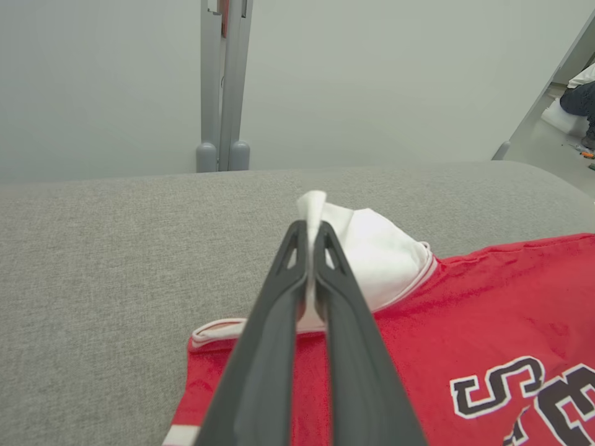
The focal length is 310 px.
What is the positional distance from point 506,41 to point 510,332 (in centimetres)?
81.8

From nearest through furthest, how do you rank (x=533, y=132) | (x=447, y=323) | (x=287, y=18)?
(x=447, y=323) → (x=287, y=18) → (x=533, y=132)

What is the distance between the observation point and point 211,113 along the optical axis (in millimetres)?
557

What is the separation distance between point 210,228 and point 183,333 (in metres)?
0.090

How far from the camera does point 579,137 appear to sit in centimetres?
241.0

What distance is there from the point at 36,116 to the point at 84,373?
477 millimetres

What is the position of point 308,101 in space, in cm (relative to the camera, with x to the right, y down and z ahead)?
(2.5, -25.3, 61.8)

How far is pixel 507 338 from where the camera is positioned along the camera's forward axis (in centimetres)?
21.2

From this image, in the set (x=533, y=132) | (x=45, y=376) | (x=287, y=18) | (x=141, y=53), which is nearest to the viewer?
(x=45, y=376)

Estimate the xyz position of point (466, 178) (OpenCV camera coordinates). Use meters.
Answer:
(0.249, -0.065, 0.435)

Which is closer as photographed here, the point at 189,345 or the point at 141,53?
the point at 189,345

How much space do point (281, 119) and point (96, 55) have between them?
328 millimetres

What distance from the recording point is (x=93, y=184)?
26.7 cm

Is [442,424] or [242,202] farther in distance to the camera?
[242,202]

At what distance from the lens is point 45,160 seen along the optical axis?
0.490 m

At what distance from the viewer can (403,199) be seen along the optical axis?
34.1 centimetres

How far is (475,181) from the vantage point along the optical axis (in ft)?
1.406

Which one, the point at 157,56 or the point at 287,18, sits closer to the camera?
the point at 157,56

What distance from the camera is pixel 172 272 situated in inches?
8.08

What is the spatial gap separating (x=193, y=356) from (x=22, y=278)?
0.394ft

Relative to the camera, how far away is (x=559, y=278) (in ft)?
0.823

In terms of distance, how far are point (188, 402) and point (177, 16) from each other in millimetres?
504

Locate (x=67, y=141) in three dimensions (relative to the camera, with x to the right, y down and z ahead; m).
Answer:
(-0.378, -0.134, 0.487)
